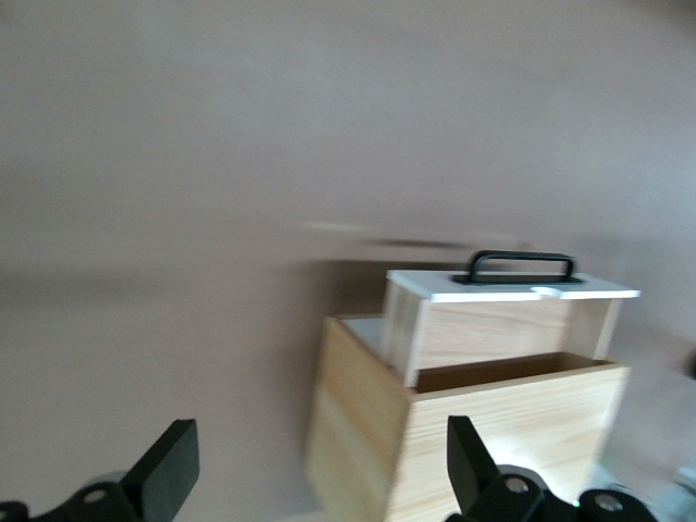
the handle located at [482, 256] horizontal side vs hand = right
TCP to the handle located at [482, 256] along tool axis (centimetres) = 29.6
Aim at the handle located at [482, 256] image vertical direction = up
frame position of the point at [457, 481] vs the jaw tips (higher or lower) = lower
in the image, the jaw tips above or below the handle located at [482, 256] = below
